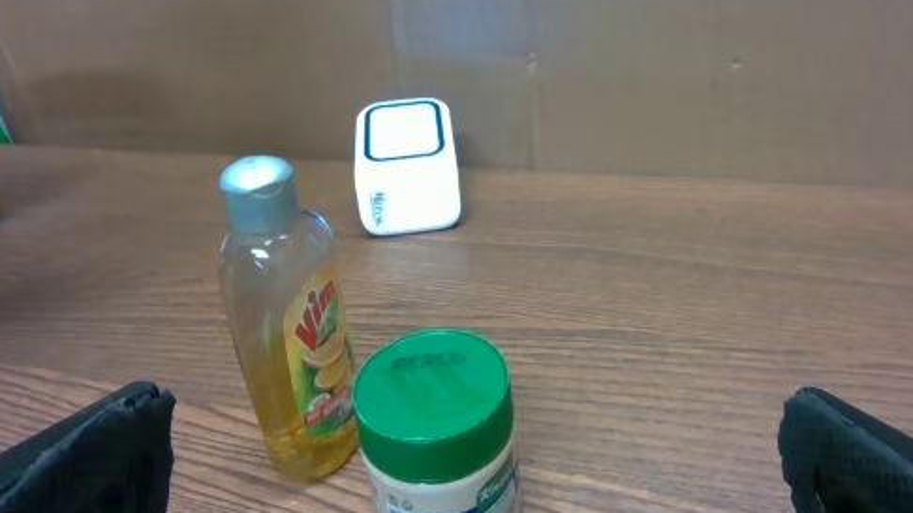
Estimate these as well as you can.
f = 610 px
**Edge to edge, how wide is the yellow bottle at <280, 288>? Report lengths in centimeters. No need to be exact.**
Maybe 5 centimeters.

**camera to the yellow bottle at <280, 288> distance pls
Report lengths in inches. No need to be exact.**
11 inches, roughly.

